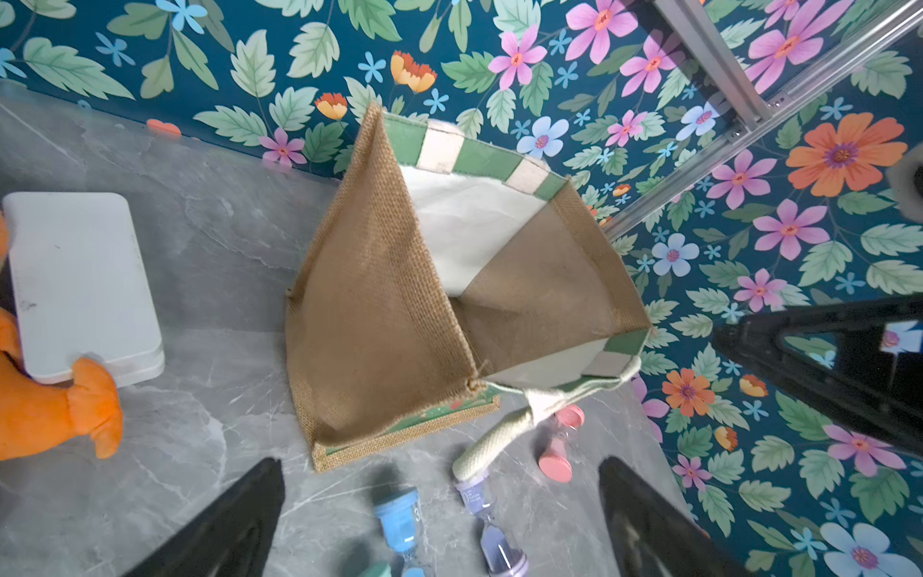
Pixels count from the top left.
<question>What is the depth gap between the gripper fingertips and the canvas bag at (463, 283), along the approach direction only?</question>
<answer>0.365 m.</answer>
<question>With respect to the gripper, is the canvas bag located on the left or on the right?</question>
<answer>Right.</answer>
